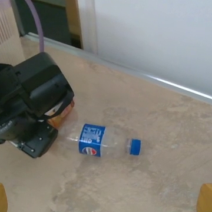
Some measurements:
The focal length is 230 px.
Measured at the fingertips, my distance to the blue label at [92, 140] is 34 centimetres.
